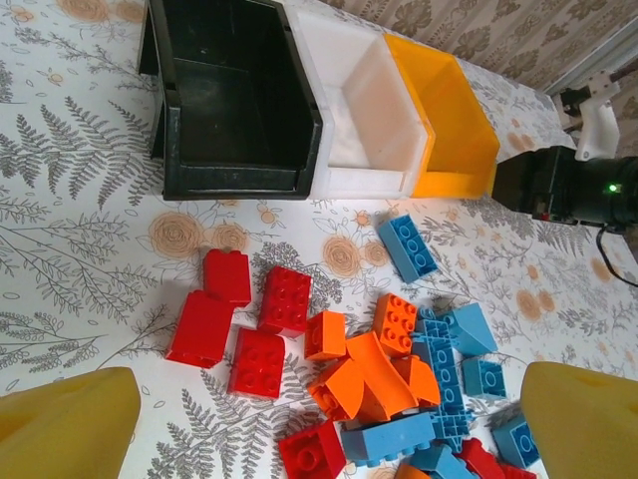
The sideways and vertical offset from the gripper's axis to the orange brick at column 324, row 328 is 0.1 cm left and 11.3 cm down.
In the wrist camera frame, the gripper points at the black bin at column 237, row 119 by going up.
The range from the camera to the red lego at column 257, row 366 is 26.5 cm.
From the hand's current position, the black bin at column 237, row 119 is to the left.
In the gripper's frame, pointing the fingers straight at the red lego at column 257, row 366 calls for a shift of 4.7 cm left and 12.1 cm down.
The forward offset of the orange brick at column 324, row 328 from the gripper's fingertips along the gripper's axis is 16.1 cm.
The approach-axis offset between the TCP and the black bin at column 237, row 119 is 31.6 cm.
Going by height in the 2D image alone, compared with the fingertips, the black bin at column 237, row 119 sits higher.
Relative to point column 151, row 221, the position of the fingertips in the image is lower.
